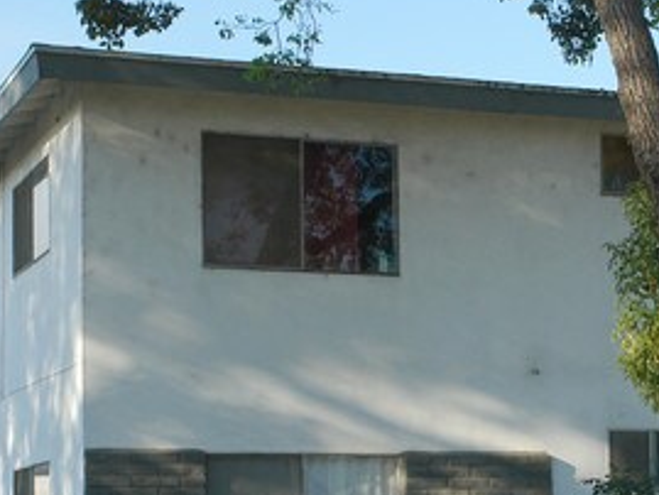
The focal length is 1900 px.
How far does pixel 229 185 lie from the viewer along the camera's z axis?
17726 mm

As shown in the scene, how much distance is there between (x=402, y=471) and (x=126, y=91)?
433 cm

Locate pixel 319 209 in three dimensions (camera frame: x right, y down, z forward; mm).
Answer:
(-89, -354, 17938)

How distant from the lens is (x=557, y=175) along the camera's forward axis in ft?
61.6

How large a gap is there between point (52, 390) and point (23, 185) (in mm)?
2540

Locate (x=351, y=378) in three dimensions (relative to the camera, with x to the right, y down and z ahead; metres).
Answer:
(0.20, 1.23, 17.78)

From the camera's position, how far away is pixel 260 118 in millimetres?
17826

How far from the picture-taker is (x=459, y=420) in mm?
18091

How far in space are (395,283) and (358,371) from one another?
0.93m

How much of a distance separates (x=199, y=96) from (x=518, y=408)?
425 cm

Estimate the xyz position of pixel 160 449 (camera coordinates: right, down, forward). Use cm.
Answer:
(-151, 180, 1700)

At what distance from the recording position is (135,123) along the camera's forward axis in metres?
17.4

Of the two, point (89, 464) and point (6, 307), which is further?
point (6, 307)

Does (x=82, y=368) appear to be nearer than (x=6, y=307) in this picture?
Yes

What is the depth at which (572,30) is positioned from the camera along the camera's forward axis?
16086 mm

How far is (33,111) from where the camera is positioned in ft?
60.9

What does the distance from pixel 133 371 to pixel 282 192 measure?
87.8 inches

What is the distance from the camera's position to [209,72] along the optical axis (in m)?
17.1

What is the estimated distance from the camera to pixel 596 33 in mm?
16086

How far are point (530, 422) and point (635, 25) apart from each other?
7.75 metres
